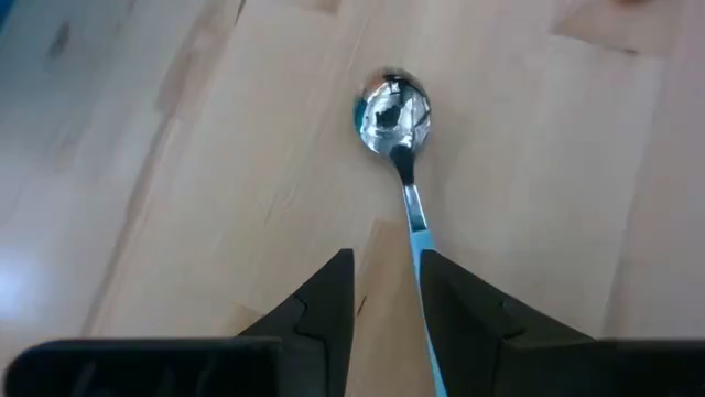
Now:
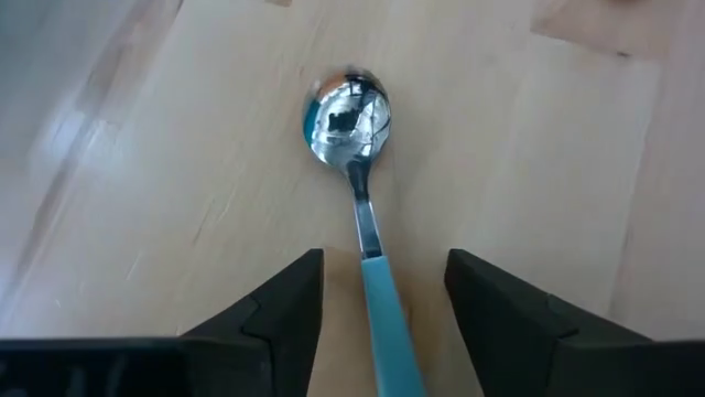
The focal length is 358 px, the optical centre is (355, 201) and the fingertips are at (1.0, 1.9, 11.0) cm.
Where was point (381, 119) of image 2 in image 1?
[419, 112]
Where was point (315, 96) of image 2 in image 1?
[362, 95]
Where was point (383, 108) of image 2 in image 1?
[420, 102]
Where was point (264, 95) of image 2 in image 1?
[318, 94]
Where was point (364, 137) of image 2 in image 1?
[405, 130]
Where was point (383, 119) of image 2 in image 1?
[421, 112]
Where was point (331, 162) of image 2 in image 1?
[380, 153]
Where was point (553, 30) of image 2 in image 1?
[570, 31]
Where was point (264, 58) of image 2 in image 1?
[316, 62]
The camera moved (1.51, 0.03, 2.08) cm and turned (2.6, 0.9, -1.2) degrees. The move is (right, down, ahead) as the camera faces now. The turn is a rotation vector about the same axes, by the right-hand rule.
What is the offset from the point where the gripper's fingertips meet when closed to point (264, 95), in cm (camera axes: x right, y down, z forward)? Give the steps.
In image 1: (318, 94)
Lens distortion: small
Corrected for the turn = (318, 94) rotated by (-2.6, -0.9, 1.2) degrees = (315, 111)
Disparity in x = 315 - 264 = 51 px
Pixels from centre = 315 - 355 = -40 px
Depth = (focal length * move right - pixels from centre * move ahead) / disparity = (358 * 1.51 - (-40) * 2.08) / 51 = (540.58 - (-83.2)) / 51 = 623.78 / 51 = 12.2 cm
Right of the camera = (x - centre x) * depth / focal length = (264 - 355) * 12.2 / 358 = -3.1 cm
Down from the camera = (y - centre y) * depth / focal length = (95 - 201) * 12.2 / 358 = -3.6 cm
Offset = (right, down, depth) - fingertips = (-3.1, -3.6, 12.2) - (1.0, 1.9, 11.0) = (-4.1, -5.5, 1.2) cm
Between the fingers? no
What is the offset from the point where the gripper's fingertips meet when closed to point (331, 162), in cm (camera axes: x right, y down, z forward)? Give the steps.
In image 1: (380, 153)
Lens distortion: small
Corrected for the turn = (380, 153) rotated by (-2.6, -0.9, 1.2) degrees = (375, 170)
Disparity in x = 375 - 331 = 44 px
Pixels from centre = 375 - 355 = 20 px
Depth = (focal length * move right - pixels from centre * move ahead) / disparity = (358 * 1.51 - 20 * 2.08) / 44 = (540.58 - 41.6) / 44 = 498.98 / 44 = 11.3 cm
Right of the camera = (x - centre x) * depth / focal length = (331 - 355) * 11.3 / 358 = -0.8 cm
Down from the camera = (y - centre y) * depth / focal length = (162 - 201) * 11.3 / 358 = -1.2 cm
Offset = (right, down, depth) - fingertips = (-0.8, -1.2, 11.3) - (1.0, 1.9, 11.0) = (-1.8, -3.1, 0.3) cm
Between the fingers? no
